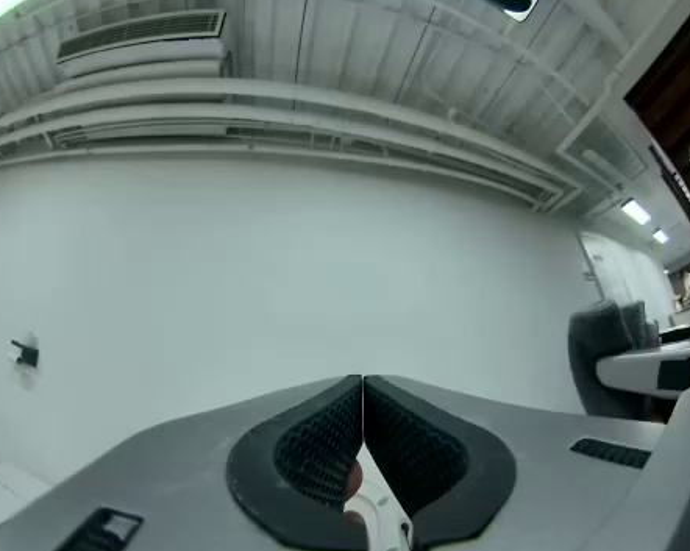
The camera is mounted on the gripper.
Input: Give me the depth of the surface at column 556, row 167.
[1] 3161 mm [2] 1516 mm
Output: 2
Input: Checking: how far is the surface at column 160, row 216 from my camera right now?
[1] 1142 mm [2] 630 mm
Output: 1
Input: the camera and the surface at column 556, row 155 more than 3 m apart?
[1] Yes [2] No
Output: 2
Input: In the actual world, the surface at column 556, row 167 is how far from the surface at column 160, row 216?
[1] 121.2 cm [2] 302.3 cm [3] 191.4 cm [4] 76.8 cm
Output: 2
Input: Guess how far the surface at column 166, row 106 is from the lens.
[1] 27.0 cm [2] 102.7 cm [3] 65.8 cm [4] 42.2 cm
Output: 2
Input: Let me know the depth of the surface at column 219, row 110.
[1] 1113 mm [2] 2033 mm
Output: 1
